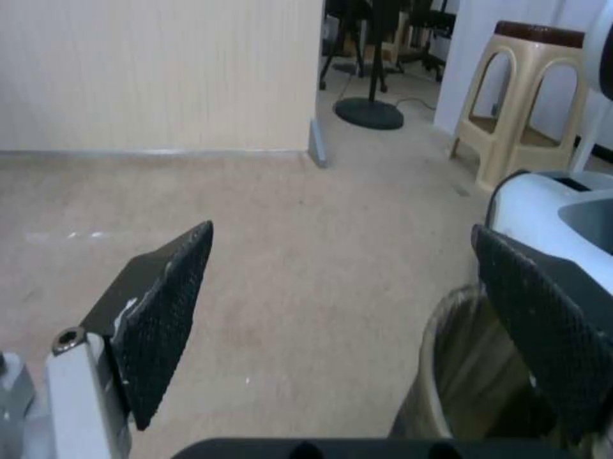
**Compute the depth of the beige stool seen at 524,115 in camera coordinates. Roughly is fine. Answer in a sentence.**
Its depth is about 1.12 m.

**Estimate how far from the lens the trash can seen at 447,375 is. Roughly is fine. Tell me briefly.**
0.35 m, roughly.

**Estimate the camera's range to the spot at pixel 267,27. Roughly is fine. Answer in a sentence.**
It's roughly 1.10 m from the lens.

